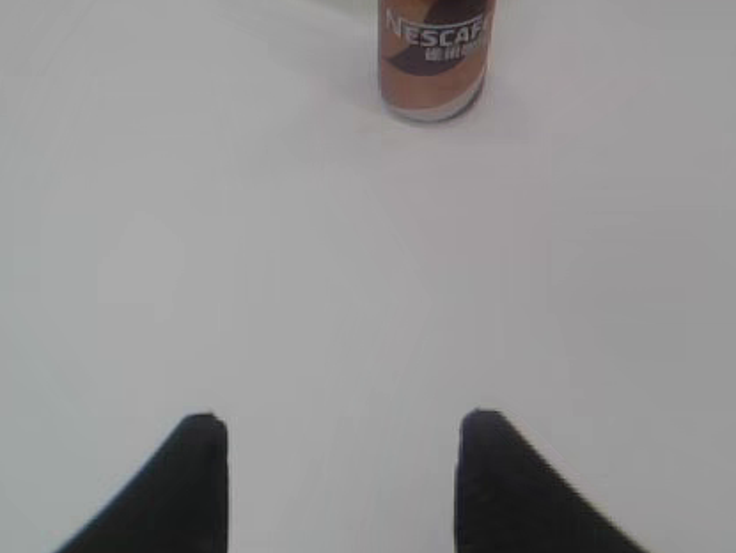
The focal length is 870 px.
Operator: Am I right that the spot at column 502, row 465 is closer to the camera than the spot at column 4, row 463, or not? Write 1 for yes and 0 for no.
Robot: 1
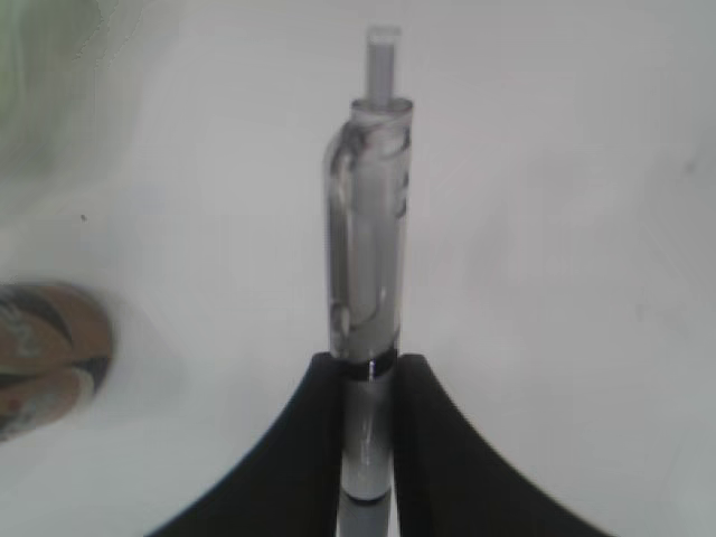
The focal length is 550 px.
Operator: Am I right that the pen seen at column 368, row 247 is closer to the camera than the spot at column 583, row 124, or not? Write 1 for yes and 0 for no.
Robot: 1
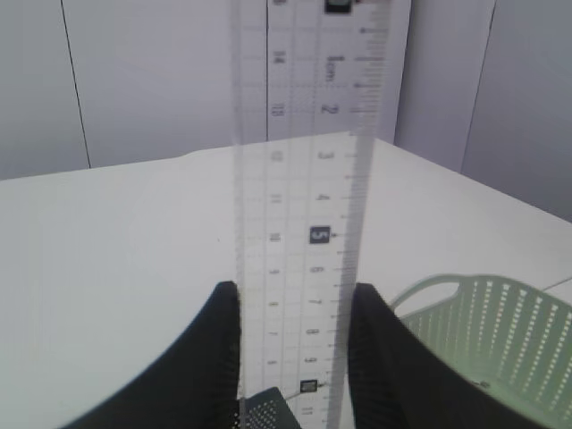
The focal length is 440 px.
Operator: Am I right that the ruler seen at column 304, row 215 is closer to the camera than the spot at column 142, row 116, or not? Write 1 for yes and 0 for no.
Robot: 1
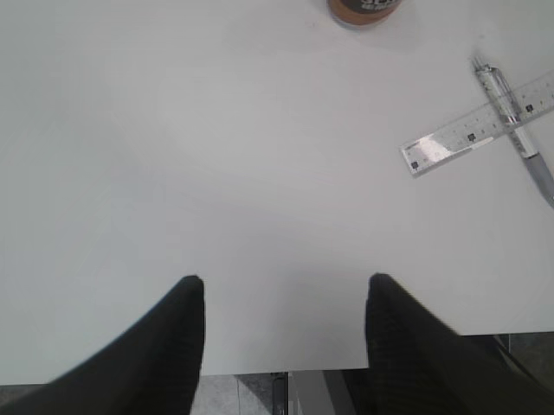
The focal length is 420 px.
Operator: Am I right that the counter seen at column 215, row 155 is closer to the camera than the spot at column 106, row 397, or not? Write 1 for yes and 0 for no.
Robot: 0
